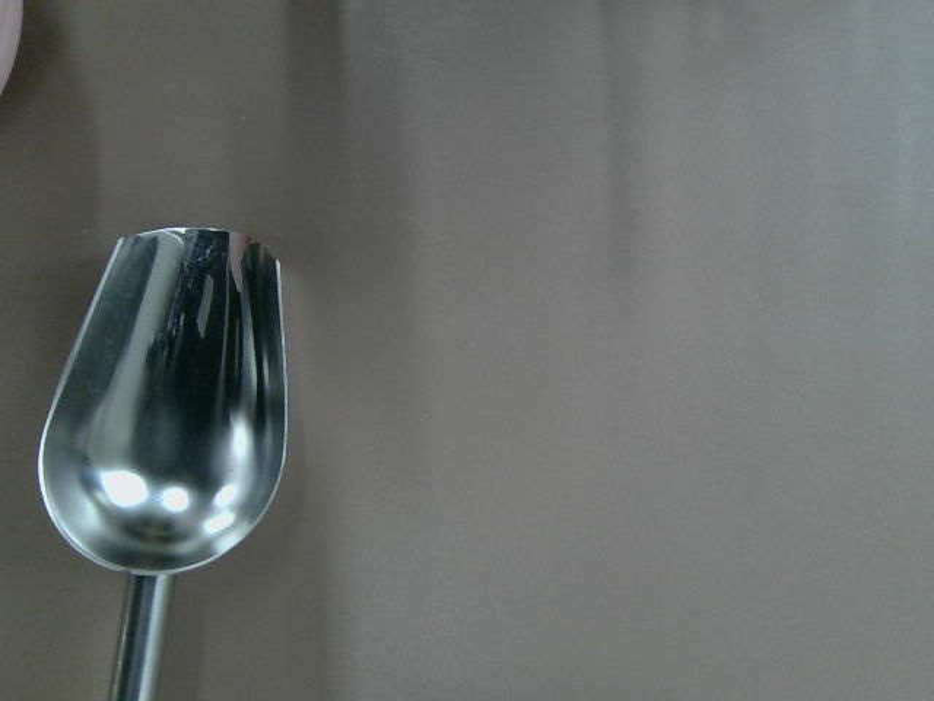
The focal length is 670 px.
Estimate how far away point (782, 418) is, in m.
0.327
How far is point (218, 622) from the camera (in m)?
0.317
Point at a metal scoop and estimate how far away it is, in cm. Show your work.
Pixel: (167, 408)
Edges: (46, 424), (271, 499)
Span in the image = √((271 - 46)² + (499 - 424)²) = 237 px
Actual span ≈ 9.4 cm
Distance from the camera = focal length · actual span / span in the image = 670 · 9.4 / 237 = 26.6 cm
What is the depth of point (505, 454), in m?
0.321
